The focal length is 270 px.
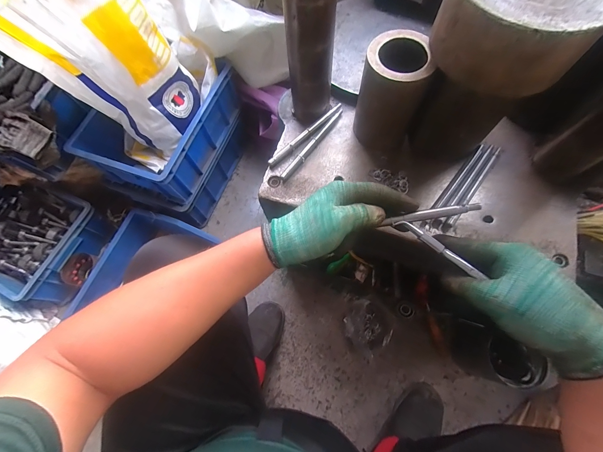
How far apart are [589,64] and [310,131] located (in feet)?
1.285

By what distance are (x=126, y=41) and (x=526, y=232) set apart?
2.519ft

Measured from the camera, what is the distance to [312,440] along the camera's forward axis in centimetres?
35.6

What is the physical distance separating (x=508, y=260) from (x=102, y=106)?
824mm

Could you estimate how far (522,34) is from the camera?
236 millimetres

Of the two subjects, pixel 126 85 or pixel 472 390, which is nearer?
pixel 126 85

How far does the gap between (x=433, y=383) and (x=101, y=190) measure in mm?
1063

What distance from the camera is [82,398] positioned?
25.3 centimetres

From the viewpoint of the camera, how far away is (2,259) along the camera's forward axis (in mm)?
796

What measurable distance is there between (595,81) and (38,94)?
1.077m

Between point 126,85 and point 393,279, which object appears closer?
point 126,85

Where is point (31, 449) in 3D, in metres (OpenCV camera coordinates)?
(-0.189, 0.157, 0.192)

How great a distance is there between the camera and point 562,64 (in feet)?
0.857

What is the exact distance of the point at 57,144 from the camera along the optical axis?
640 mm

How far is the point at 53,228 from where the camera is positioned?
2.632ft

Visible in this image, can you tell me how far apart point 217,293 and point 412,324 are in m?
0.635

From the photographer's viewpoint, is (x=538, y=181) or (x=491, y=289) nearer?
(x=491, y=289)

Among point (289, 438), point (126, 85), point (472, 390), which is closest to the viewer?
point (289, 438)

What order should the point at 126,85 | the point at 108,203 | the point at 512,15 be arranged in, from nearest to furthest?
the point at 512,15 < the point at 126,85 < the point at 108,203

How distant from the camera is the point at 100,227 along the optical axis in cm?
80.4

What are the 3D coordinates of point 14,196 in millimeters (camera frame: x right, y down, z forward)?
(-897, -91, 859)

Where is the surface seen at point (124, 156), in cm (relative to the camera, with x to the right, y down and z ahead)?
(-50.3, -19.6, 78.2)

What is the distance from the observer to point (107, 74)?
1.873 ft
